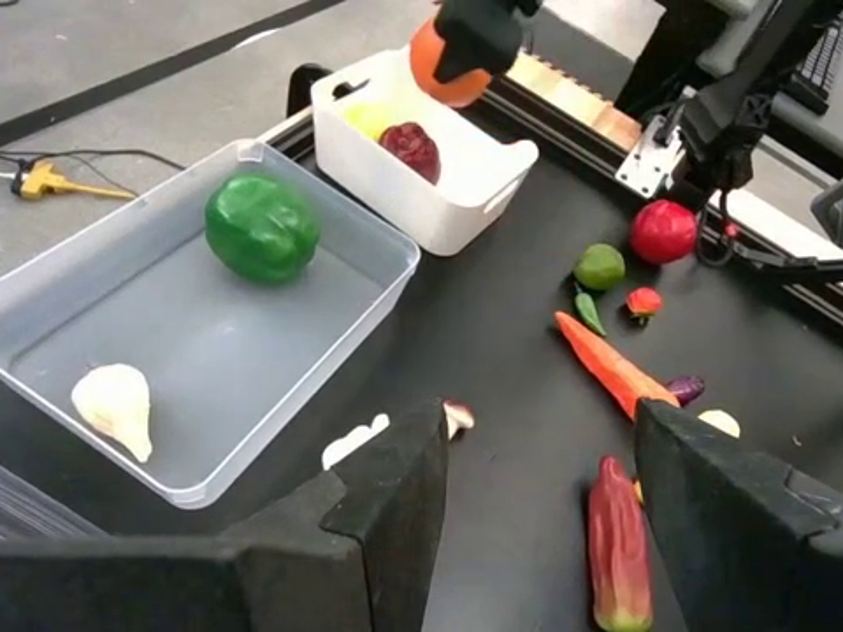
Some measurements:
Reading the image from left to right, which do you come to first, the red pepper at (x=617, y=560) or the green pepper at (x=262, y=222)?
Answer: the green pepper
If this photo were flipped horizontally, which side would the red pepper at (x=617, y=560) be on, right or left?
Answer: left
Put a dot at the midpoint of the green pepper at (x=262, y=222) and the garlic at (x=109, y=392): is the garlic at (x=109, y=392) to the dot's right or left?
Answer: left
If fog creeps into the image from the top edge, which of the green pepper at (x=262, y=222) or the garlic at (x=109, y=392) is swallowed first?
Answer: the green pepper
Where, right or left, would the garlic at (x=109, y=392) be in a top-bottom flipped copy of the picture?
Answer: left
